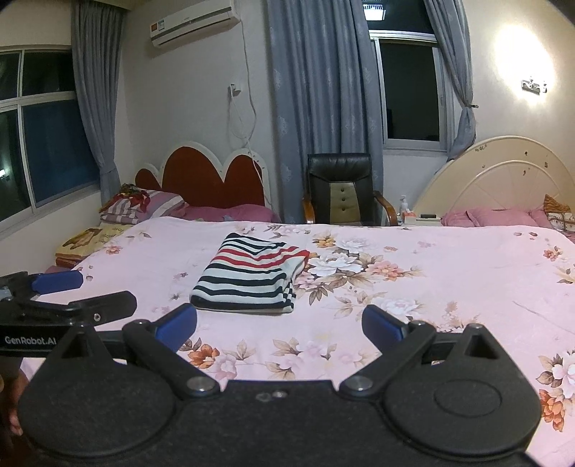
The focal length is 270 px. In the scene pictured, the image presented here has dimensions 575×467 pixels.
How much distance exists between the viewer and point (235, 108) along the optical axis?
6.081 ft

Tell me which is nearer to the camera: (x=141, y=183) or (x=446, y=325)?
(x=446, y=325)

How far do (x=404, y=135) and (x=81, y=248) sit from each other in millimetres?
2403

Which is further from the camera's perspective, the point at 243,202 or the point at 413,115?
the point at 243,202

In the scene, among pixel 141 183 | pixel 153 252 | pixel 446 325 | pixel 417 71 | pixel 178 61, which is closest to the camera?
pixel 446 325

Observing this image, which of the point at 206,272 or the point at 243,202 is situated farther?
the point at 243,202

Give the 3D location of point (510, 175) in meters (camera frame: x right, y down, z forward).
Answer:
(1.804, -0.590, 1.524)

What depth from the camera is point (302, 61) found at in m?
1.542

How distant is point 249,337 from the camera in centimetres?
43.3

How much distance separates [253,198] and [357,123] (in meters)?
0.973

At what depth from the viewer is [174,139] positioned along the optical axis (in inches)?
80.19

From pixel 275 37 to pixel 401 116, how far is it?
1.080 metres

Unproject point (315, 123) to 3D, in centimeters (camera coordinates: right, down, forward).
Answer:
(21.7, -85.5, 169.4)

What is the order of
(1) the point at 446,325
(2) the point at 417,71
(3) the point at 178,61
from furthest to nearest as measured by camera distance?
(3) the point at 178,61 → (2) the point at 417,71 → (1) the point at 446,325

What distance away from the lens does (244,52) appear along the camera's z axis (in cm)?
163.5

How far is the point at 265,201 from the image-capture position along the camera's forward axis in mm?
2095

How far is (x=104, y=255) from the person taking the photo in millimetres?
699

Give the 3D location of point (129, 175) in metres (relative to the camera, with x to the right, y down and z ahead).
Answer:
(-1.446, -0.690, 2.180)

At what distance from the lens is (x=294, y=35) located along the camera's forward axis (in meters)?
1.452

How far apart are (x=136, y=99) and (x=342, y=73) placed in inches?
71.55

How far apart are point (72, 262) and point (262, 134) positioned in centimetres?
162.2

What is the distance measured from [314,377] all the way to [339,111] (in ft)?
5.784

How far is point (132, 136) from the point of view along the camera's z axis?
209.6cm
